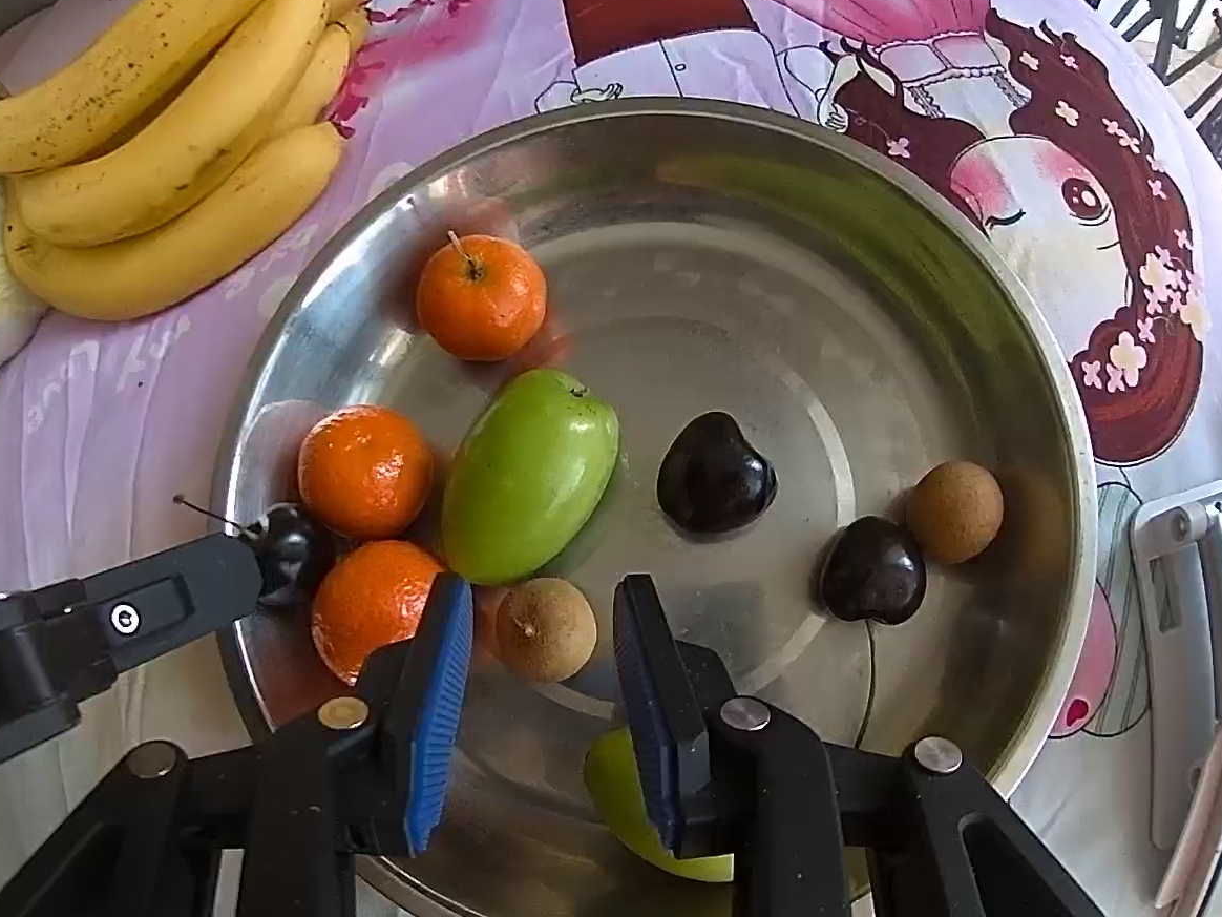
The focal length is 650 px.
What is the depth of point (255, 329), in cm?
22.0
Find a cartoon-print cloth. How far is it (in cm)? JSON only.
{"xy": [882, 16], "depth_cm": 21.2}
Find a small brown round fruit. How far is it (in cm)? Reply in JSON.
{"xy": [544, 623], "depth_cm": 14.6}
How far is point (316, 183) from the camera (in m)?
0.239
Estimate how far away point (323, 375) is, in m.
0.191
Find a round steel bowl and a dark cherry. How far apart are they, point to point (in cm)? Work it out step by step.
Round steel bowl: at (731, 257), depth ≈ 19.1 cm
Dark cherry: at (713, 480), depth ≈ 15.1 cm
Gap across the image ≈ 6.8 cm
Depth gap = 19.1 - 15.1 = 4.0 cm
Straight-line distance = √(gap across the image² + depth gap²) = √(6.8² + 4.0²) = 7.9 cm
